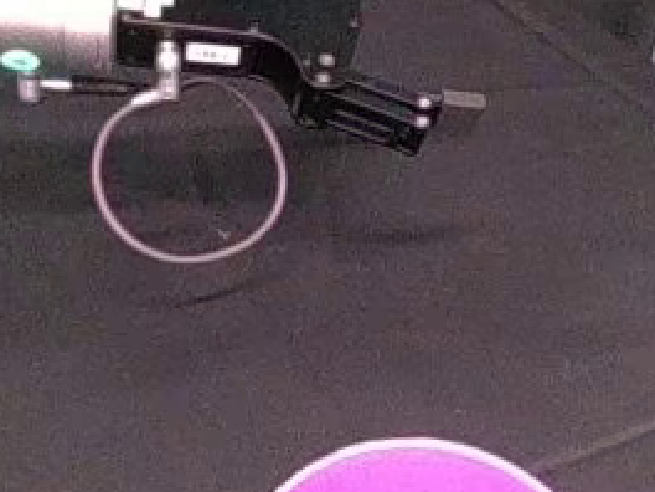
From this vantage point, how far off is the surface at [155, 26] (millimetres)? Around 385 millimetres.
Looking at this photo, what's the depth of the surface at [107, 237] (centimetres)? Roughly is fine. Depth: 47 centimetres.
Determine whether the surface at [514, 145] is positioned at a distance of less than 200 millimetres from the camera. No
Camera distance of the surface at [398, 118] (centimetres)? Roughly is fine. That's 39 centimetres.
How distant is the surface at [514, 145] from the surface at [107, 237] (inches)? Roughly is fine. That's roughly 10 inches.
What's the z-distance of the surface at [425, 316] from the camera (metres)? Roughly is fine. 0.45 metres or so.
